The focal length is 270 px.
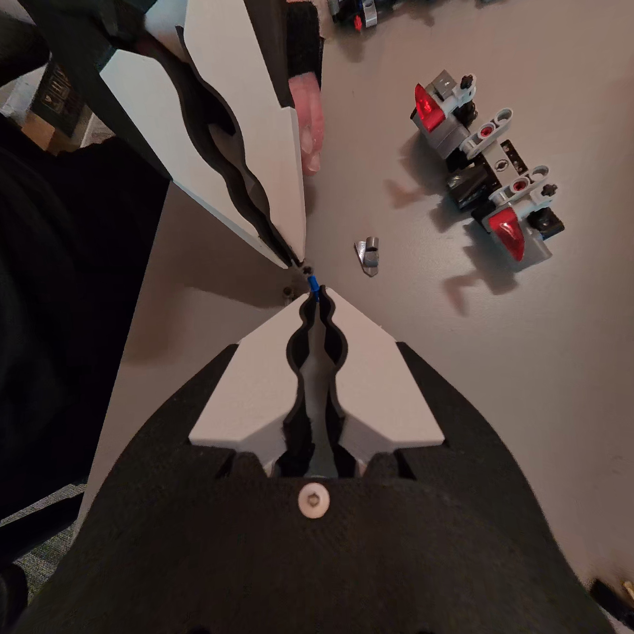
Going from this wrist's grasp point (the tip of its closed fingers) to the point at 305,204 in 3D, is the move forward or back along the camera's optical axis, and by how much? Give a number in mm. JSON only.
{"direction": "forward", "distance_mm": 28}

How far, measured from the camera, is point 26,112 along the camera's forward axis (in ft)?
4.07

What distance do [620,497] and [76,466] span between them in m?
0.36

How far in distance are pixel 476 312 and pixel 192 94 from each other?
0.542ft

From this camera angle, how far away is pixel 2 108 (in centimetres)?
119.7

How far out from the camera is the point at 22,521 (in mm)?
326

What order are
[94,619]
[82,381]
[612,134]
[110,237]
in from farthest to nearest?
[110,237]
[82,381]
[612,134]
[94,619]

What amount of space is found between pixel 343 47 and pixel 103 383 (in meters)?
0.31

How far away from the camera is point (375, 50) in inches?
7.41

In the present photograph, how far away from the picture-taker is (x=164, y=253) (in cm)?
20.2

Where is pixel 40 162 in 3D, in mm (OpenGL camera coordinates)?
(-300, 168, -289)

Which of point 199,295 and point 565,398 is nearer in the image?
point 565,398

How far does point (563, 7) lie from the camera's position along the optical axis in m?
0.16

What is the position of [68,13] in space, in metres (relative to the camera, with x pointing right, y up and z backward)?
(-0.087, 0.106, -0.093)

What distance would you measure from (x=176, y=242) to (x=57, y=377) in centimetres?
12.1

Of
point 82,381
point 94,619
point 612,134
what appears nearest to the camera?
point 94,619

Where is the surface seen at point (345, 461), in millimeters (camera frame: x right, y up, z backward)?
(16, -79, -145)

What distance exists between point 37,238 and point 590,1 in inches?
14.90

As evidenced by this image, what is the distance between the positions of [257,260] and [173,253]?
71 mm

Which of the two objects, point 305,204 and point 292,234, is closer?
point 292,234

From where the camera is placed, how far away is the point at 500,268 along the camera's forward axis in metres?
0.14

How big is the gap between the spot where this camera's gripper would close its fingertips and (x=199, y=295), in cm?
9.0

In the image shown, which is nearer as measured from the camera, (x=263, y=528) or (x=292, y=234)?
(x=263, y=528)

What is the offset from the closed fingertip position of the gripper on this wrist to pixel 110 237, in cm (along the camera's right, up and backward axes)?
(-18.5, 5.6, -8.5)

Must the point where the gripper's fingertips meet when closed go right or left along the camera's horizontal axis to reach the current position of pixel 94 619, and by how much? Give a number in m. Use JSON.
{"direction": "left", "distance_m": 0.031}

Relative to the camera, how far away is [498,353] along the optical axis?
0.14 meters

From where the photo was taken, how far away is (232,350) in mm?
91
